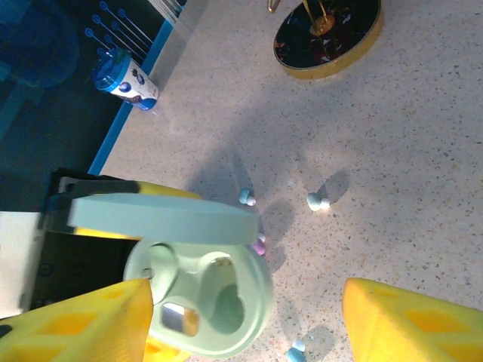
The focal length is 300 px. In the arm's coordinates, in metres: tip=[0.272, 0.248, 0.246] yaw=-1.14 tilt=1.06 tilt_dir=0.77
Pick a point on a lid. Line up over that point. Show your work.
Lid: pixel (156, 218)
Where the gripper would land: (246, 293)
Offset right in the image ≈ 0.000 m
Offset up in the image ≈ 0.012 m
Image right, in the arm's axes = (cos(yaw), sin(yaw)) = (cos(-1.14), sin(-1.14)) = (0.418, -0.909)
Image up, in the arm's axes = (-sin(yaw), cos(yaw)) = (0.909, 0.418)
Move = offset right × image right + offset up × image up = 0.000 × (0.418, -0.909) + 0.012 × (0.909, 0.418) = (0.011, 0.005) m
New position = tip + move = (0.272, 0.248) + (0.011, 0.005) = (0.283, 0.253) m
Length of the move = √(0.011² + 0.005²) = 0.012 m
Lined up before the move (within 0.02 m)? 0.012 < 0.02, so yes
